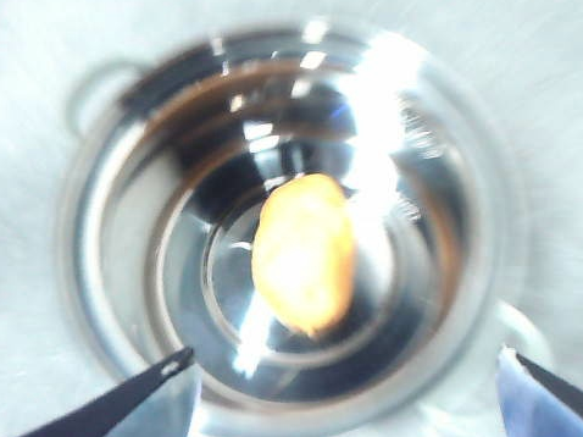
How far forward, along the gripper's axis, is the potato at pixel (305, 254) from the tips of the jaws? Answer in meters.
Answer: Approx. 0.171 meters.
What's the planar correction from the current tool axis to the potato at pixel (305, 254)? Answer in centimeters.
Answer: The gripper should go 2.4 centimeters to the left and 3.8 centimeters down.
